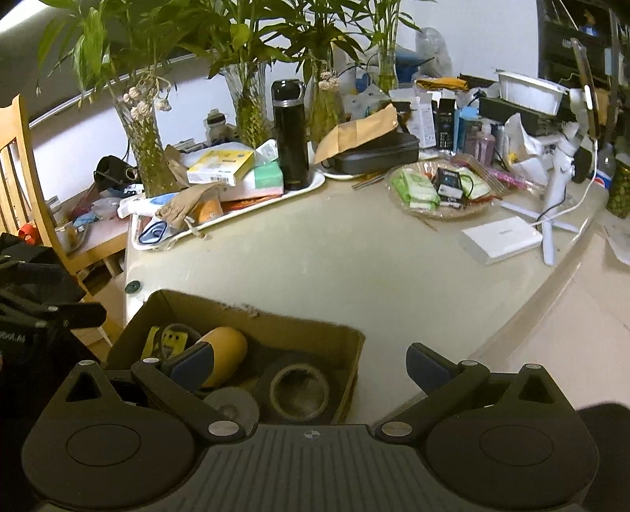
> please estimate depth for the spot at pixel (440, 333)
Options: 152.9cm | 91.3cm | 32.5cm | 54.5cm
32.5cm
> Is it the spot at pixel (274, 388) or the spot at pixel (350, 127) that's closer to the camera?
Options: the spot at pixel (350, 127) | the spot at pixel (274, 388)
the spot at pixel (274, 388)
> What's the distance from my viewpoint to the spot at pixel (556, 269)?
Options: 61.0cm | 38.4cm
38.4cm
